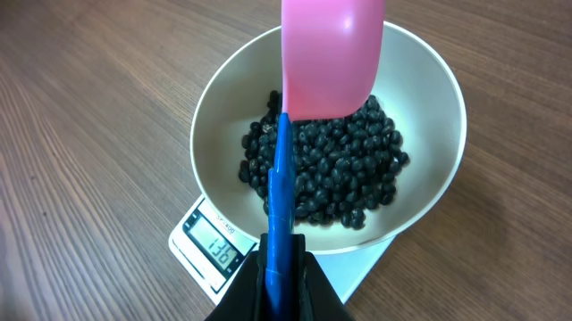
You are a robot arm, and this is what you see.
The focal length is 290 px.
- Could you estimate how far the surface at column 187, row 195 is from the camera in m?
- 0.298 m from the camera.
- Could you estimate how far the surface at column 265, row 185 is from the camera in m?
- 0.227 m from the camera.
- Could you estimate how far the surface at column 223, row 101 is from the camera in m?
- 0.221 m from the camera.
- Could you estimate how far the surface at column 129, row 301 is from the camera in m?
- 0.269 m from the camera.
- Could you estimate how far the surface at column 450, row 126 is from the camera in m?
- 0.165 m from the camera.
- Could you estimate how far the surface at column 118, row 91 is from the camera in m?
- 0.389 m from the camera.
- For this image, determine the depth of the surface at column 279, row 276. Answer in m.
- The depth is 0.073 m.
